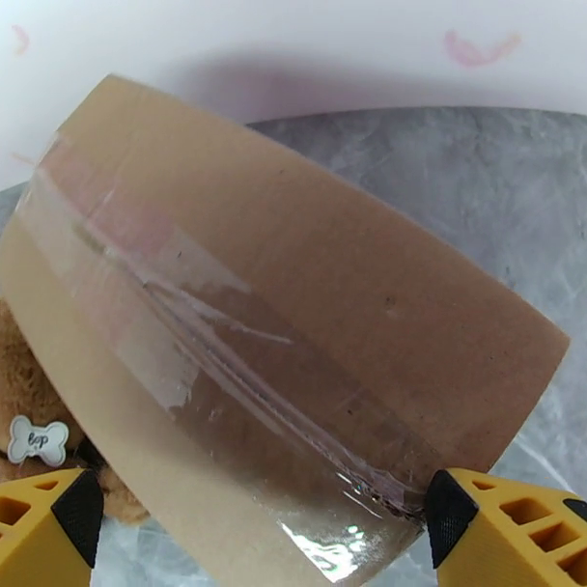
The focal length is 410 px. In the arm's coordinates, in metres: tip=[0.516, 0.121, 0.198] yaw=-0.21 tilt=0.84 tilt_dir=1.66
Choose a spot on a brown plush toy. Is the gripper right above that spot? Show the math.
Brown plush toy: pixel (35, 436)
Where the gripper would land: (292, 483)
Gap right in the picture: about -0.213 m
Gap up in the picture: about -0.002 m
Picture right, in the arm's axes = (cos(yaw), sin(yaw)) = (cos(-0.21), sin(-0.21)) = (0.978, -0.208)
Picture up, in the arm's axes = (-sin(yaw), cos(yaw)) = (0.208, 0.978)
Move = gap right * picture right + gap up * picture up = -0.213 * (0.978, -0.208) + (-0.002) * (0.208, 0.978) = (-0.209, 0.042) m
New position = tip + move = (0.516, 0.121) + (-0.209, 0.042) = (0.307, 0.163) m
Length of the move = sqrt((-0.209)^2 + 0.042^2) = 0.213 m
Lined up (within 0.02 m)? 0.213 >= 0.02, so no
